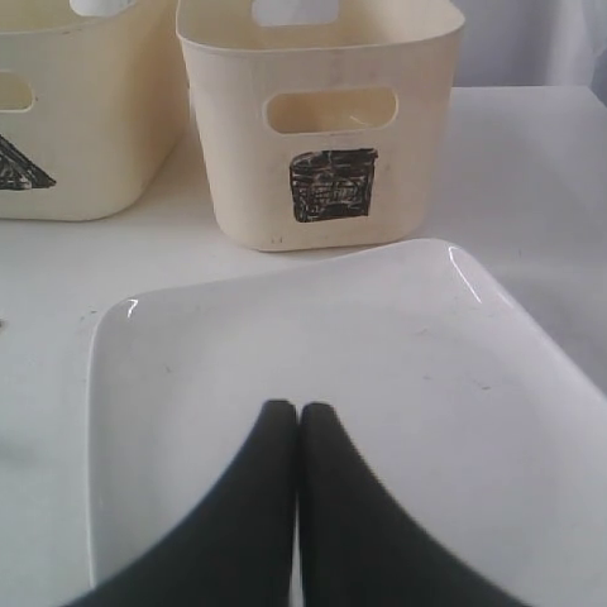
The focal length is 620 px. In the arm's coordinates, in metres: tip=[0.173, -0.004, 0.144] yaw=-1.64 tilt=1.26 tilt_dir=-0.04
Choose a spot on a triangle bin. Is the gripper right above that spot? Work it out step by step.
Triangle bin: pixel (110, 138)
Spot straight below the gripper: below the image
Offset right in the image ≈ -0.147 m
Offset up in the image ≈ 0.363 m
Image right, in the arm's axes = (cos(yaw), sin(yaw)) = (cos(-1.64), sin(-1.64)) = (-0.069, -0.998)
Image up, in the arm's axes = (-sin(yaw), cos(yaw)) = (0.998, -0.069)
Move = offset right × image right + offset up × image up = -0.147 × (-0.069, -0.998) + 0.363 × (0.998, -0.069) = (0.372, 0.122) m
Target = tip + move = (0.173, -0.004) + (0.372, 0.122) = (0.545, 0.118) m
Distance to move = √(0.372² + 0.122²) = 0.391 m
Lined up (within 0.02 m)? 0.391 ≥ 0.02, so no
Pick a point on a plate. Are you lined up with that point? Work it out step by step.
Plate: pixel (426, 368)
Spot straight below the gripper: below the image
Offset right in the image ≈ 0.065 m
Offset up in the image ≈ 0.175 m
Image right, in the arm's axes = (cos(yaw), sin(yaw)) = (cos(-1.64), sin(-1.64)) = (-0.069, -0.998)
Image up, in the arm's axes = (-sin(yaw), cos(yaw)) = (0.998, -0.069)
Move = offset right × image right + offset up × image up = 0.065 × (-0.069, -0.998) + 0.175 × (0.998, -0.069) = (0.170, -0.077) m
Target = tip + move = (0.173, -0.004) + (0.170, -0.077) = (0.343, -0.081) m
Distance to move = √(0.170² + (-0.077)²) = 0.187 m
Lined up (within 0.02 m)? 0.187 ≥ 0.02, so no
